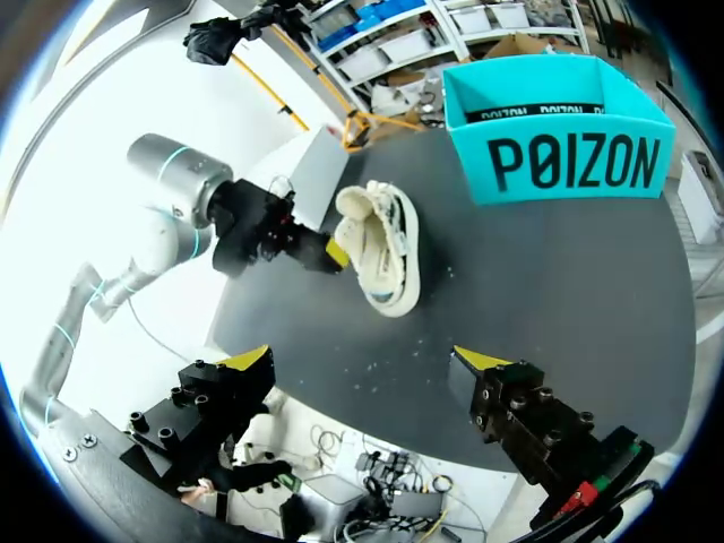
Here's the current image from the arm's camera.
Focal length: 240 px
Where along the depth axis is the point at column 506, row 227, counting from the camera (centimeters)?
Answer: 31.8 centimeters
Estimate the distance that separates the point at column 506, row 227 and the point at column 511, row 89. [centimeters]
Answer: 34.5 centimeters
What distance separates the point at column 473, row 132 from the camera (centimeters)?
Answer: 24.7 centimeters
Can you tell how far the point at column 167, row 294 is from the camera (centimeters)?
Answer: 111.6 centimeters
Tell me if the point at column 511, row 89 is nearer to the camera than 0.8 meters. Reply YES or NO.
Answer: YES
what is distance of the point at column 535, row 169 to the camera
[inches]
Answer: 10.0 inches
